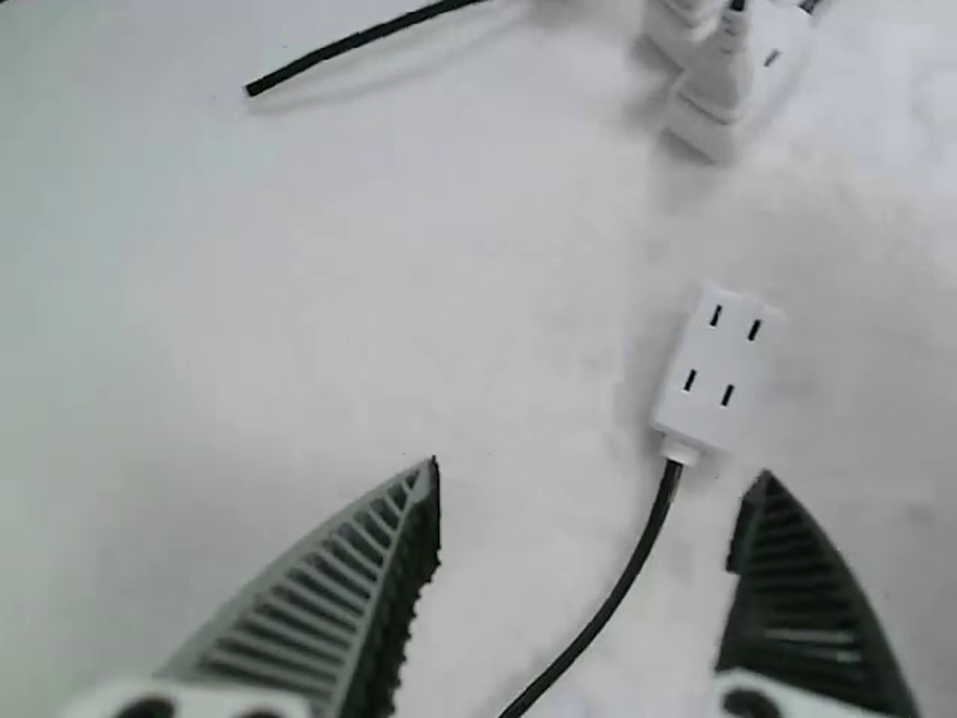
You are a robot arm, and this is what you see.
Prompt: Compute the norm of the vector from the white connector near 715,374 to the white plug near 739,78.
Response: Approx. 0.092 m

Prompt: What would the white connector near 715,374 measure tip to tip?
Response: Approx. 0.055 m

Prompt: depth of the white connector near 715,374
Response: Approx. 0.207 m

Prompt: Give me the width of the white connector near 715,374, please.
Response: Approx. 0.027 m

